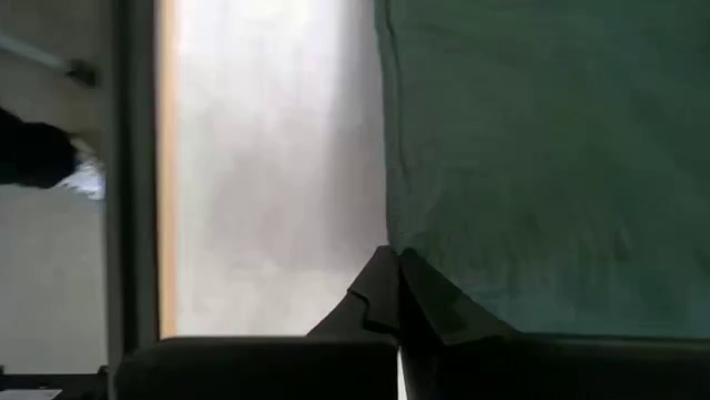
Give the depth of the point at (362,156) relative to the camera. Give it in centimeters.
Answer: 14.8 centimeters
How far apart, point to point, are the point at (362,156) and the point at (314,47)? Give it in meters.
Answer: 0.048 meters
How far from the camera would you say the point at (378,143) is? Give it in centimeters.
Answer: 14.8 centimeters
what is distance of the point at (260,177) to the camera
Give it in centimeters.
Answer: 14.5 centimeters
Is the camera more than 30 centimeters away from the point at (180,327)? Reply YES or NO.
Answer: NO
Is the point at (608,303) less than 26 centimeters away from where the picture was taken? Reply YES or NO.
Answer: YES
